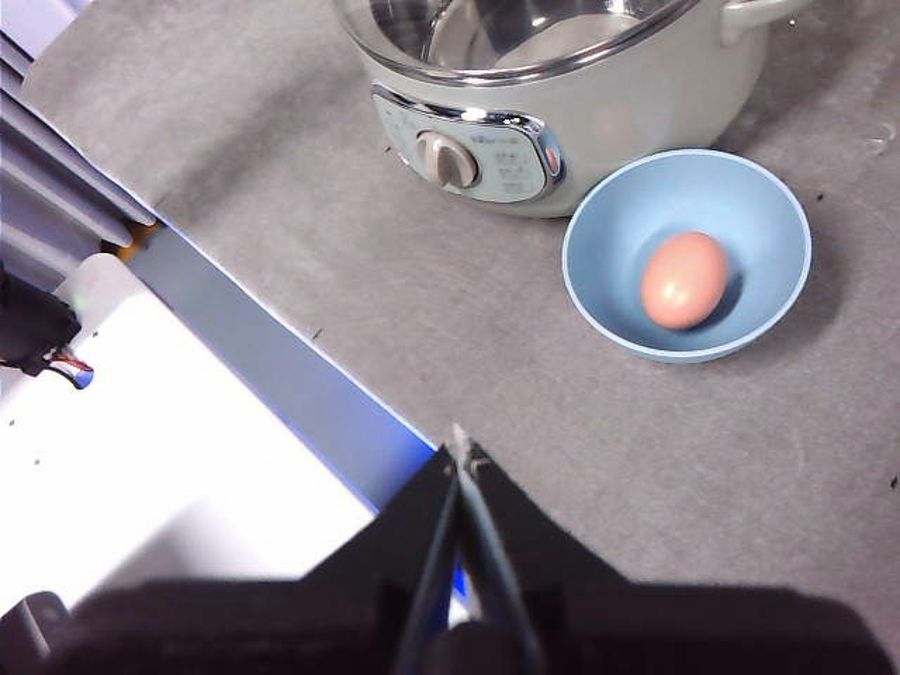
Query: 8 cm of clearance, enough for the brown egg at <685, 279>? Yes or no?
Result: yes
Query: Which has more distance from the camera: the plate at <605, 239> or the steamer at <591, 127>? Answer in a sentence.
Result: As for the steamer at <591, 127> and the plate at <605, 239>, the farther away is the plate.
Query: What distance is the brown egg at <685, 279> from the camera at? Answer in a sentence.
Result: The z-distance from the camera to the brown egg at <685, 279> is 33.6 cm.
Query: Length of the straight line joining the steamer at <591, 127> and the plate at <605, 239>? Answer in a sentence.
Result: The straight-line distance between the steamer at <591, 127> and the plate at <605, 239> is 7.3 cm.
